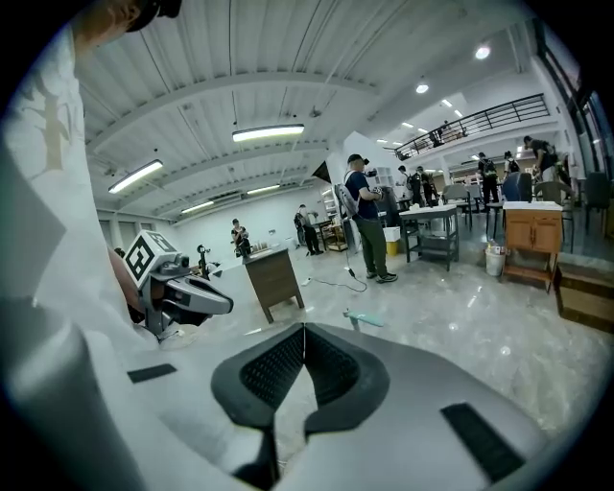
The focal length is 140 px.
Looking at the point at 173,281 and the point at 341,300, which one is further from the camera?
the point at 341,300

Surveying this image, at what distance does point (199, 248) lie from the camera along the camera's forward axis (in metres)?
2.440

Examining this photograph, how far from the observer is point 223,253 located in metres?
4.894

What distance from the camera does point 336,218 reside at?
12.472ft

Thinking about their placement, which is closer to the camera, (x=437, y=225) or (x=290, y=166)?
(x=437, y=225)

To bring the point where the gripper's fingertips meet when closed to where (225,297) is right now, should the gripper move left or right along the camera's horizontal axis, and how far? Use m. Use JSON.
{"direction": "left", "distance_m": 0.121}

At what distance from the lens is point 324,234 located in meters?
4.449

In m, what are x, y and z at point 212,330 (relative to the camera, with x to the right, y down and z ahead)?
(-1.214, 1.022, 1.563)

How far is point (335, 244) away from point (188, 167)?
408.8cm

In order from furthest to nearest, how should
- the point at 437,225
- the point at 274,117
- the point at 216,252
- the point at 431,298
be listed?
the point at 216,252
the point at 274,117
the point at 437,225
the point at 431,298

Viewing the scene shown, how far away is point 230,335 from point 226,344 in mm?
161

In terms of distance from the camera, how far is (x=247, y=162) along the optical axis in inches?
129.01

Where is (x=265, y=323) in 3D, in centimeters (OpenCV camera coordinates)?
(-46.3, 81.9, 152.7)

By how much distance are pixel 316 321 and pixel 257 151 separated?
3540mm

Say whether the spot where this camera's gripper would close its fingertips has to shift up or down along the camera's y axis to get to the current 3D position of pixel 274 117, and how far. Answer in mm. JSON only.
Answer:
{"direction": "up", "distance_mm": 2377}

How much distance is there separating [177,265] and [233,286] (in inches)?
102.17

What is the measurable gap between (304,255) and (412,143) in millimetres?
7808

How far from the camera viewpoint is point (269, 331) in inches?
54.63

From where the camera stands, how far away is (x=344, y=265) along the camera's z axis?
105.74 inches

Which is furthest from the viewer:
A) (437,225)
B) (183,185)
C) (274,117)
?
(183,185)

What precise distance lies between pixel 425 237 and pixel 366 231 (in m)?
1.154

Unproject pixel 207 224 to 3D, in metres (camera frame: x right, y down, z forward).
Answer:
(-3.579, -0.981, 4.669)

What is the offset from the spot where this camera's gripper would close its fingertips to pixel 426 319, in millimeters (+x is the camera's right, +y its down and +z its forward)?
(986, 501, 811)

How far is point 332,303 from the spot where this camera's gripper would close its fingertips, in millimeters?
1619

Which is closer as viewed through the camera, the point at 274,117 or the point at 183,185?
the point at 274,117

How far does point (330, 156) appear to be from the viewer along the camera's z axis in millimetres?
3644

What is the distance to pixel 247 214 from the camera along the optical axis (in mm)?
4910
